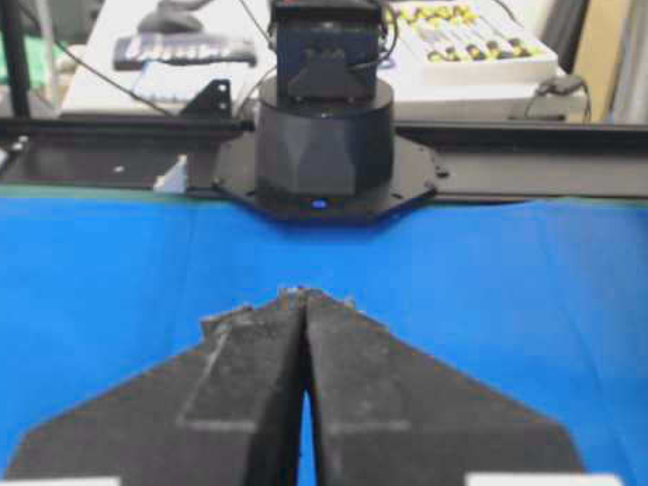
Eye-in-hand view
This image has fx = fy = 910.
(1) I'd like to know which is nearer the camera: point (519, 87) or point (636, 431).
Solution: point (636, 431)
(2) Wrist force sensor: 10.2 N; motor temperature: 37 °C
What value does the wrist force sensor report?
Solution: 10.2 N
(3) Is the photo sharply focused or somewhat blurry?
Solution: Somewhat blurry
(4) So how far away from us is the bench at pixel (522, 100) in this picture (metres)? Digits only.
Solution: 1.132
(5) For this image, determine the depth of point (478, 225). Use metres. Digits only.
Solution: 0.789
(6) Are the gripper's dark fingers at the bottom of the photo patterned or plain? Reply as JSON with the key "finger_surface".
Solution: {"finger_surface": "plain"}
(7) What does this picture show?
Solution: A robot gripper's dark fingers reach over a blue-covered work surface, with a black round base mounted on a dark rail and tools on a white surface behind it.
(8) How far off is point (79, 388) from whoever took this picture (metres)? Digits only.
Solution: 0.596
